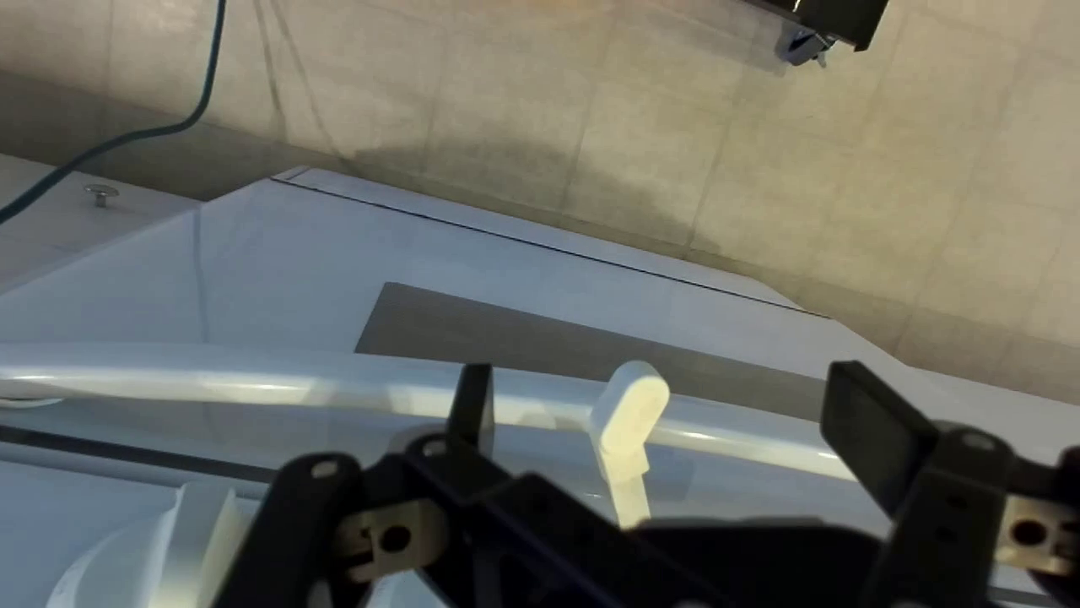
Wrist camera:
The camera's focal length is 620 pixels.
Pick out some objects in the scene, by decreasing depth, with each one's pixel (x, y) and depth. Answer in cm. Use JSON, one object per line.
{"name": "black caster wheel", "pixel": [805, 46], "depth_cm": 92.5}
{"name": "teal cable", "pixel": [29, 196], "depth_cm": 49.0}
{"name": "white machine", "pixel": [155, 381], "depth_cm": 22.8}

